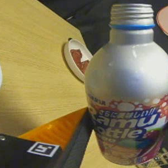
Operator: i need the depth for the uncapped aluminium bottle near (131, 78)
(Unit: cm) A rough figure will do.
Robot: About 10 cm
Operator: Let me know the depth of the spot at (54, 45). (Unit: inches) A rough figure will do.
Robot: About 20 in
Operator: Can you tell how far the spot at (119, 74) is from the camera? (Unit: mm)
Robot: About 100 mm
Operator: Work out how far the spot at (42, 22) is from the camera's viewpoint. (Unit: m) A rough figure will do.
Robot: About 0.50 m
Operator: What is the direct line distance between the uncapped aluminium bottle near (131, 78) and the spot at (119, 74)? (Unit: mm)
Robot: About 7 mm
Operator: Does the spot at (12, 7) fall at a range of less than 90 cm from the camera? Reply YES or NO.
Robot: YES
